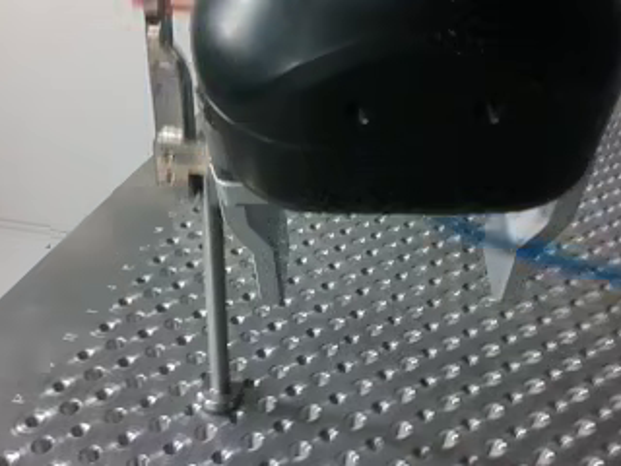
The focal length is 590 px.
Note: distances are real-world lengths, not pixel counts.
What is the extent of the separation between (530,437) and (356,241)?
0.540 feet

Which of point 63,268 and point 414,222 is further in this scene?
point 414,222

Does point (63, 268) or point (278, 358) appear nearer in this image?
point (278, 358)

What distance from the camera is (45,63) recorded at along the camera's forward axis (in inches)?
52.22

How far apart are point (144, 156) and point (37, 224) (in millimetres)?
406

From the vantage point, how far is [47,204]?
155.0 cm

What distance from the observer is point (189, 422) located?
253 millimetres

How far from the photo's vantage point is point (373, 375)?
27.8cm

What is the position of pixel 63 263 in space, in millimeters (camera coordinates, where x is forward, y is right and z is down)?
(344, -140, 17)

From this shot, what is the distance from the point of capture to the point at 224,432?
0.249 metres

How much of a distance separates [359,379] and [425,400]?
32mm

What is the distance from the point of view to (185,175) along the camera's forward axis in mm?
196

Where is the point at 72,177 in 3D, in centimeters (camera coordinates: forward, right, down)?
(148.4, -57.9, -13.4)

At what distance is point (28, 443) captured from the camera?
242mm

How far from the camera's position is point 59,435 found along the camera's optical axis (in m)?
0.245

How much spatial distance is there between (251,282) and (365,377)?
92 mm

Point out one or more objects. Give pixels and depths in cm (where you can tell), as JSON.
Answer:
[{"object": "black housing", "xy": [412, 96]}, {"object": "post", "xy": [216, 292], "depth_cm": 22.8}]

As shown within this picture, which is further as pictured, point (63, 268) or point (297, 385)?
point (63, 268)
